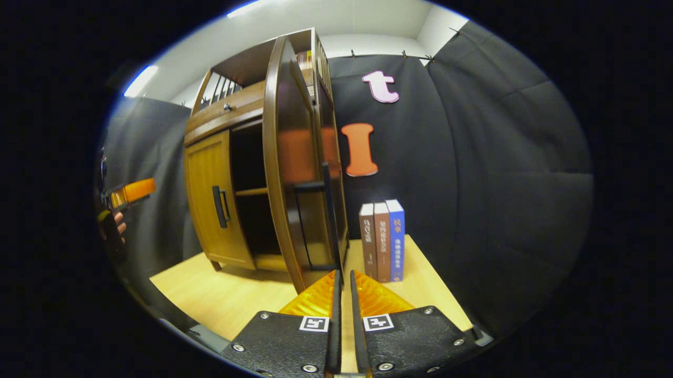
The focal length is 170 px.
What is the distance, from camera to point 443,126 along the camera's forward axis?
76.0cm

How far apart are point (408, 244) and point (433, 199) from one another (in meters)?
0.32

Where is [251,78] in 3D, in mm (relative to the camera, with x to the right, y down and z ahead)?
(-556, -838, 721)

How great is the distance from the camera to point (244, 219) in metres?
0.52

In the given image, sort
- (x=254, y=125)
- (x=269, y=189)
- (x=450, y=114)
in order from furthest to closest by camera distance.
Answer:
(x=450, y=114) > (x=254, y=125) > (x=269, y=189)

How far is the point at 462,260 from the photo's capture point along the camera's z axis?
74.4 centimetres

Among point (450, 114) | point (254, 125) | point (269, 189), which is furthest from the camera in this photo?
point (450, 114)

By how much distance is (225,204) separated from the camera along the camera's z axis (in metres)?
0.46

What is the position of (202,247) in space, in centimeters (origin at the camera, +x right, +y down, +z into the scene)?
(-58.6, 26.4, 51.2)

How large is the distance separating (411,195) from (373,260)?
0.54 meters

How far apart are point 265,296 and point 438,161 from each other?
1075mm

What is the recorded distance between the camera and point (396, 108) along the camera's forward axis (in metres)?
0.80

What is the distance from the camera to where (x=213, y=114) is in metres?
0.42

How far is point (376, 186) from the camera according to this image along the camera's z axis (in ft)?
2.88

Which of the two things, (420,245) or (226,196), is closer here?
(226,196)

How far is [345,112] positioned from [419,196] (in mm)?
666

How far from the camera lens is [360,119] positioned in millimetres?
830

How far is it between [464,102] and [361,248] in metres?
1.08

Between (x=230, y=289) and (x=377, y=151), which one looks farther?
(x=377, y=151)

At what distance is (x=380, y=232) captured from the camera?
17.34 inches

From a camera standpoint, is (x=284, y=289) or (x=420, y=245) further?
(x=420, y=245)

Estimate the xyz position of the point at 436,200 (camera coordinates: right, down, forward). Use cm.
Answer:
(55.6, 4.5, 83.2)

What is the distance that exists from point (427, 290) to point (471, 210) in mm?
617
